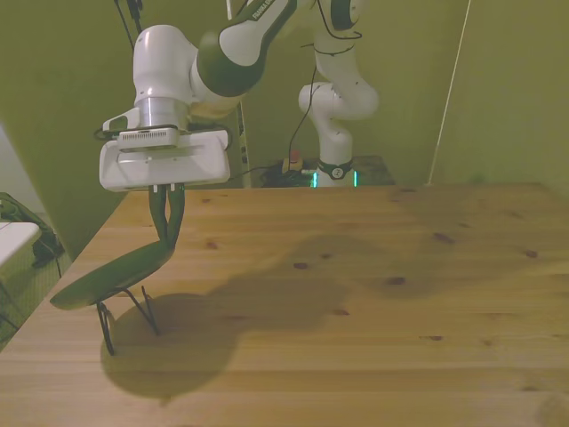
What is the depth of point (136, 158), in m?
0.54
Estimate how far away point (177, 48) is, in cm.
54.5
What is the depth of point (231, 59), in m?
0.49
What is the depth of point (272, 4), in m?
0.56
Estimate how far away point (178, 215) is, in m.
0.54
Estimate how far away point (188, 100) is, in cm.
55.5
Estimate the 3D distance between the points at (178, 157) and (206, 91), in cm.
11.5
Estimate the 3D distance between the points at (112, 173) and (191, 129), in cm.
13.9
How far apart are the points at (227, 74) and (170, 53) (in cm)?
11.1
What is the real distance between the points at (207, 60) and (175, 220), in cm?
23.8
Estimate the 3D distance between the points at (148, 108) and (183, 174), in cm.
10.8
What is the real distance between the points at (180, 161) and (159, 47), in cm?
17.5
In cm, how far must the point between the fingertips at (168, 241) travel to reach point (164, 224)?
2.7
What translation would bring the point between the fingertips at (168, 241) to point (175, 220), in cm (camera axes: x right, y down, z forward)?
1.3, -3.3, -0.6
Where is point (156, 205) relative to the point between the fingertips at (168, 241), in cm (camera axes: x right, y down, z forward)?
-1.6, -5.6, -0.4
